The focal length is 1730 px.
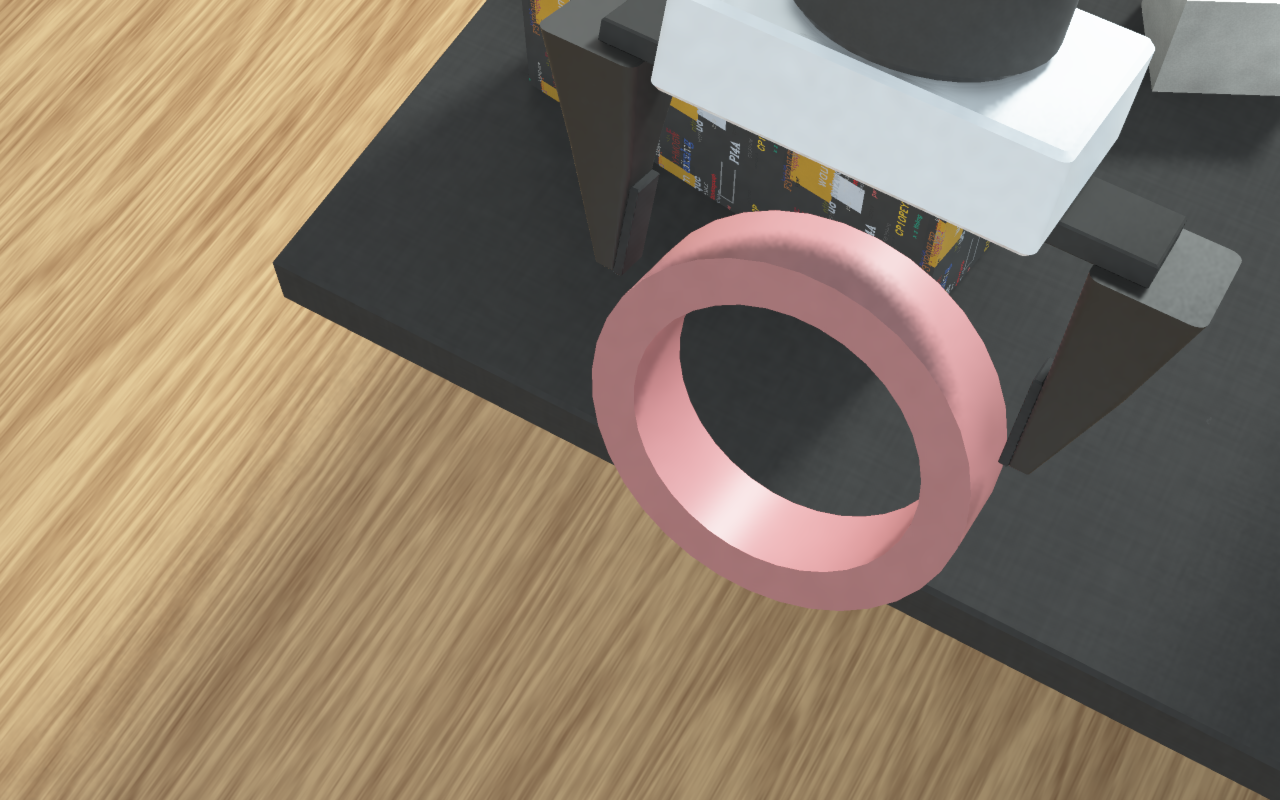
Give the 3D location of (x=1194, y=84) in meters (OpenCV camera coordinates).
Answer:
(0.238, -0.136, 0.744)

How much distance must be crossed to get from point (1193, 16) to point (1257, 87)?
0.057 meters

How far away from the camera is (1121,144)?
2.413 ft

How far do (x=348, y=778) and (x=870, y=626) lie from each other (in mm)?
429

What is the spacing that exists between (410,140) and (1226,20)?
1.123ft

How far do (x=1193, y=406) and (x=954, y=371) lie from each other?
0.320 metres

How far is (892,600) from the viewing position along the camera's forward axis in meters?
0.422

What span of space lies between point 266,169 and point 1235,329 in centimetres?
112.2

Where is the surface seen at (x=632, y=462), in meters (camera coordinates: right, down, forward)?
(-0.002, 0.016, 0.442)

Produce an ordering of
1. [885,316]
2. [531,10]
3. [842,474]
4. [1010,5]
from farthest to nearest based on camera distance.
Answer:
[531,10] → [842,474] → [885,316] → [1010,5]

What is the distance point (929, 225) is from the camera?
634 millimetres

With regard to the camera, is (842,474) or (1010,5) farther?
(842,474)

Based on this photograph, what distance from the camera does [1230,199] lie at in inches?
28.38

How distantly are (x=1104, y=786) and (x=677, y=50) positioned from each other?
1.105 metres

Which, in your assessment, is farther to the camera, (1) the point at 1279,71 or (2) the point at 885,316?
(1) the point at 1279,71

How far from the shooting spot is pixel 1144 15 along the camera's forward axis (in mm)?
768

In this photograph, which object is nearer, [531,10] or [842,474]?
[842,474]

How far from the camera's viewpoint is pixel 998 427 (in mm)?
402

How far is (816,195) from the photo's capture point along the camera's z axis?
0.669 meters

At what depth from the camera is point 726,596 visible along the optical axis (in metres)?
1.408

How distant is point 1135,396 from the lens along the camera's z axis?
67.4cm

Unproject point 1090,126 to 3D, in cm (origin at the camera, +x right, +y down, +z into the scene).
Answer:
(8.5, -5.2, 32.7)

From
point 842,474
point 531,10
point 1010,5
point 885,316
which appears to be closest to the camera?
point 1010,5
